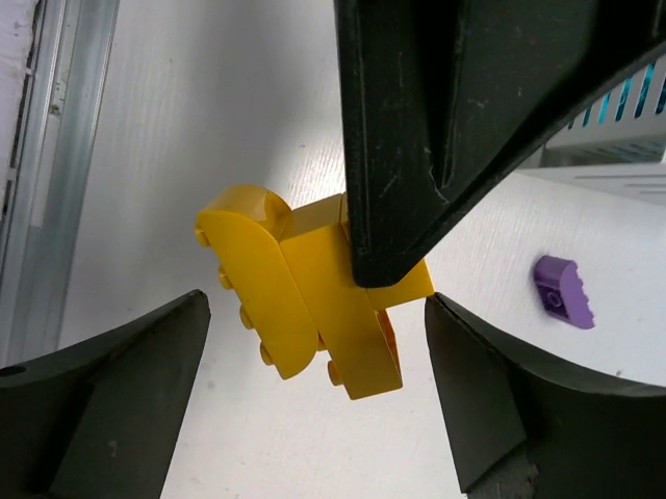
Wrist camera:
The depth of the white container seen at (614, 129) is 24.9 centimetres.
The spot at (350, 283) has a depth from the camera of 12.2 centimetres.
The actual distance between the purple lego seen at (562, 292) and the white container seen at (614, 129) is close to 13.3 centimetres.
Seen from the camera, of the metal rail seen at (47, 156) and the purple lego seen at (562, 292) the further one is the purple lego.
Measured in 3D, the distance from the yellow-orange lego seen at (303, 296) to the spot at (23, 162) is 24.2 centimetres.
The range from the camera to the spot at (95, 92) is 26.2 centimetres.
